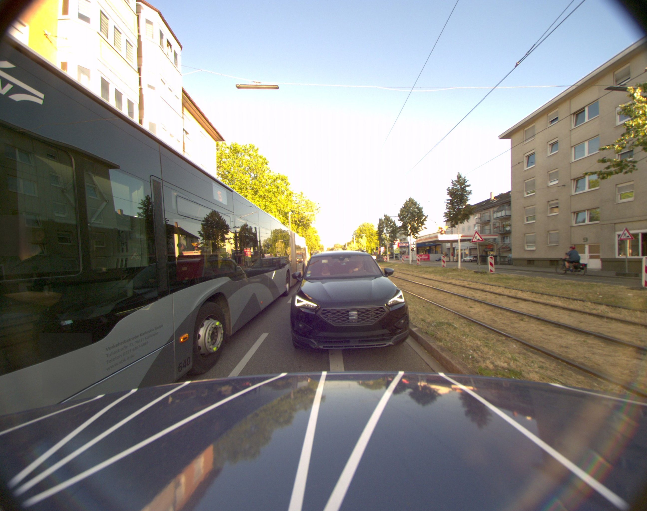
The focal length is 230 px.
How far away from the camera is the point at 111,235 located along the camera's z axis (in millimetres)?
1844

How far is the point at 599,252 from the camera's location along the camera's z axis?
1695 centimetres

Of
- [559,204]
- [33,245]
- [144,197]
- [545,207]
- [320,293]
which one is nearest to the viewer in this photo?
[33,245]

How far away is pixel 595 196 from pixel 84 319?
27.7m

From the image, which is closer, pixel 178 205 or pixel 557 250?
pixel 178 205

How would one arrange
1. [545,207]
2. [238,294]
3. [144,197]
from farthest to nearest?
[545,207] → [238,294] → [144,197]

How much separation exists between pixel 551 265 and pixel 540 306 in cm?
1999

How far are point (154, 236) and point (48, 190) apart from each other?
34.0 inches

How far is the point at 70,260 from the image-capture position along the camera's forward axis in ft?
5.01

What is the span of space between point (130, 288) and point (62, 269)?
46 centimetres

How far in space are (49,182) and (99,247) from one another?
21.0 inches

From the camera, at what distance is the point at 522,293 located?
8825 mm

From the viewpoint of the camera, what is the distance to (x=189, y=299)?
269 centimetres

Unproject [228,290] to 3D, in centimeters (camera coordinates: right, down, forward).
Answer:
(-160, 54, 376)

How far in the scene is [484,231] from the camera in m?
51.5

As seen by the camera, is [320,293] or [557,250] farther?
[557,250]

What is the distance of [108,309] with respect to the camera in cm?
185

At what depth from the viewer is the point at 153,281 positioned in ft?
7.04

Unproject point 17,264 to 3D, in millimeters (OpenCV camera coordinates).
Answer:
(-1764, 34, 1302)

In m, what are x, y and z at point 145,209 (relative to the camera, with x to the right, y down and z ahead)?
(-1.62, -0.44, 2.06)

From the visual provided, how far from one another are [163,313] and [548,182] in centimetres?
2974

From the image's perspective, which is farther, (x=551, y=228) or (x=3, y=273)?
(x=551, y=228)

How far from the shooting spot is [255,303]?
491 centimetres
